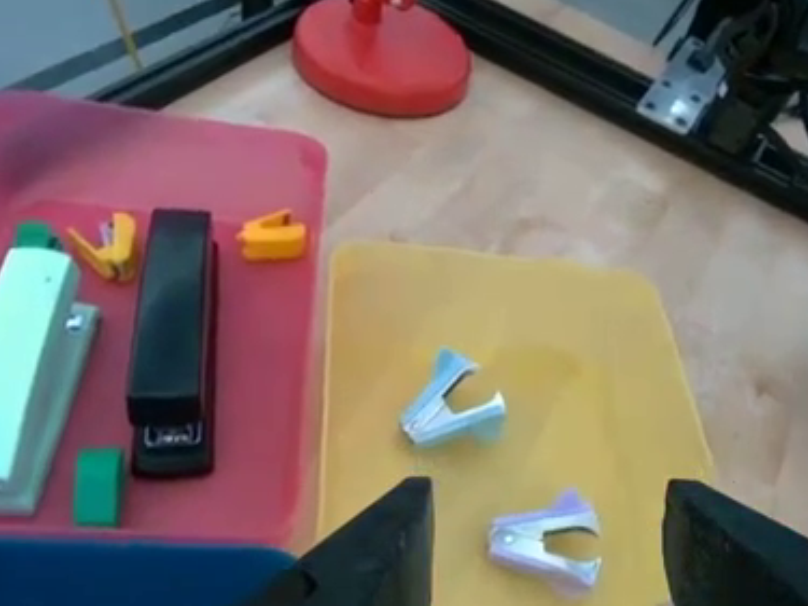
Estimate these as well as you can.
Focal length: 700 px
### If a robot that mixes up left and right were told to grab the one on the right in this view, which of the light green stapler at (x=11, y=382) or the black stapler at (x=173, y=337) would it grab?
1. the light green stapler
2. the black stapler
1

### The black stapler at (x=173, y=337) lands on which side, left or right, if the image is flipped side-to-side?
1. right
2. left
1

